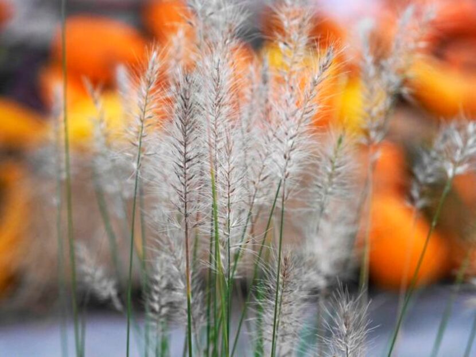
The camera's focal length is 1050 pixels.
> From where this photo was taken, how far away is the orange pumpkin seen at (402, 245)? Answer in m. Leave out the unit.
2.37
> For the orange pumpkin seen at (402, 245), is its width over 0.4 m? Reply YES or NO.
NO
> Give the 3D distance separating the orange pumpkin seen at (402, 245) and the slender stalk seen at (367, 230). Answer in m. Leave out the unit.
0.90
